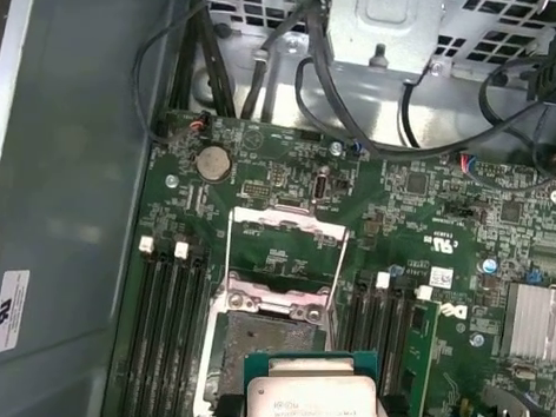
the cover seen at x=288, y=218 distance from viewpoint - 27.9 centimetres.
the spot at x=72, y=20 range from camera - 18.1 centimetres.
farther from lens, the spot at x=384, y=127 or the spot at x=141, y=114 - The spot at x=384, y=127.
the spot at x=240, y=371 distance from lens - 26.7 centimetres.
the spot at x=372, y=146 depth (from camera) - 26.2 centimetres.
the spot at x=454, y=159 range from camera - 28.2 centimetres.
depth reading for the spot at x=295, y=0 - 26.4 centimetres.
